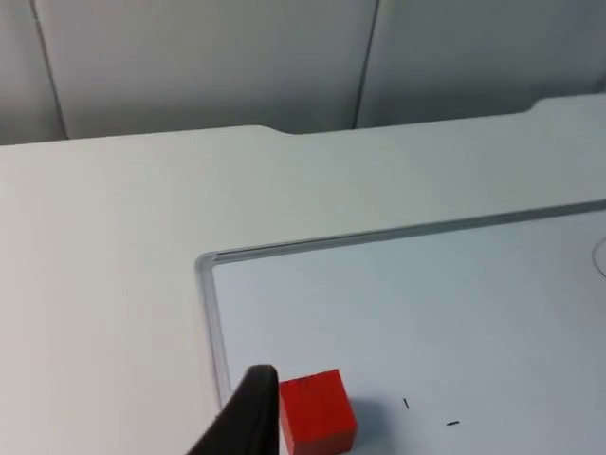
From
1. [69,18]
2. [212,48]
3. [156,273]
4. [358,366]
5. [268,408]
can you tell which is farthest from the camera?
[212,48]

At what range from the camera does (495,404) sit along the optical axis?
19.89 inches

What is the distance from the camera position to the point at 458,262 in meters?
0.618

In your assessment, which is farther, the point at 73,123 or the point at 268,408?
the point at 73,123

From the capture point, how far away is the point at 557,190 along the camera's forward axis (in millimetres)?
723

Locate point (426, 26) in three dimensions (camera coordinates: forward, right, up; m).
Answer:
(0.765, 0.160, 0.261)

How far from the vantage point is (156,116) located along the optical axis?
2.557 ft

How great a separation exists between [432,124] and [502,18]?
0.533 ft

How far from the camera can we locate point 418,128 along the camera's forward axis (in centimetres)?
79.6

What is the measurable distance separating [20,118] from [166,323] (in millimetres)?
375

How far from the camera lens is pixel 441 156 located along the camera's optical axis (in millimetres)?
756

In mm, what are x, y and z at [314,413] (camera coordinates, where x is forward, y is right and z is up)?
(429, 8, -138)

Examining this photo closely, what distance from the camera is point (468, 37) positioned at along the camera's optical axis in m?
0.794

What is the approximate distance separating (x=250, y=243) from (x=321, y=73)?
0.285 metres

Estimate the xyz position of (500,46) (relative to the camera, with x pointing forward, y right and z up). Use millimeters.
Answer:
(818, 274, 252)

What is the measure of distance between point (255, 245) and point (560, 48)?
554 millimetres

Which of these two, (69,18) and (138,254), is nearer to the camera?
(138,254)

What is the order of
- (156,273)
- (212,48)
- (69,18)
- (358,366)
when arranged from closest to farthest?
(358,366)
(156,273)
(69,18)
(212,48)

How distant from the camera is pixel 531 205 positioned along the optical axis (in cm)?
69.8

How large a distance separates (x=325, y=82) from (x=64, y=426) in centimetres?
53.1

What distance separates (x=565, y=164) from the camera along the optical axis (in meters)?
0.762

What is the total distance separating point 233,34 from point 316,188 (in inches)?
8.38

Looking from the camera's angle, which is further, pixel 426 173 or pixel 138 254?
pixel 426 173
